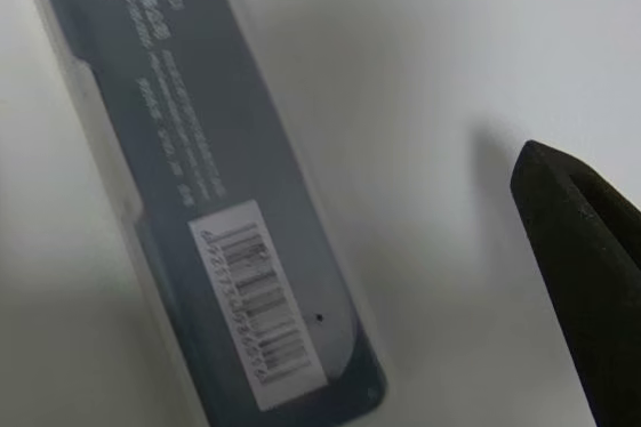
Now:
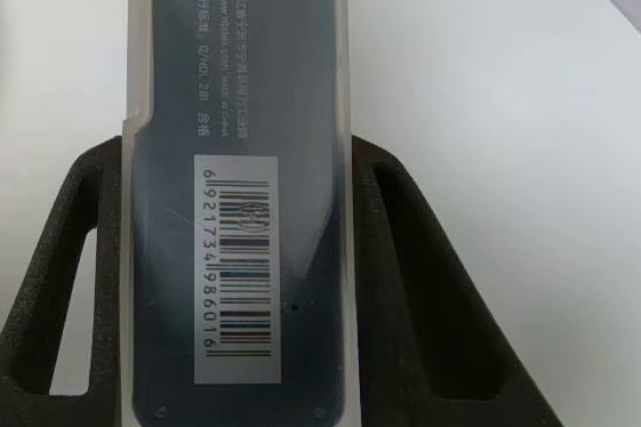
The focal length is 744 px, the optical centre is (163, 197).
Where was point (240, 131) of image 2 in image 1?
moved
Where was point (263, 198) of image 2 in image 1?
moved
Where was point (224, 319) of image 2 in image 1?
moved
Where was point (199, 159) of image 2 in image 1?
moved
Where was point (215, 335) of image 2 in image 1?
moved
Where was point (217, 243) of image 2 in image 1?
moved
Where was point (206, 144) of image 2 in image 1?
moved
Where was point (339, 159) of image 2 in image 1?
on the gripper
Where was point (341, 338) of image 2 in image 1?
on the gripper
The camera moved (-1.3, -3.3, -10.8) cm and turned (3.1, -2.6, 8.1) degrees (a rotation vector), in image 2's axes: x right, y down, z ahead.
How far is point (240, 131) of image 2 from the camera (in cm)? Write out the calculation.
In image 1: it moved, so can't triangulate
Depth ≈ 10.8 cm
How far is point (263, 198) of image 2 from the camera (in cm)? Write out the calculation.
In image 1: it moved, so can't triangulate
Depth ≈ 10.7 cm
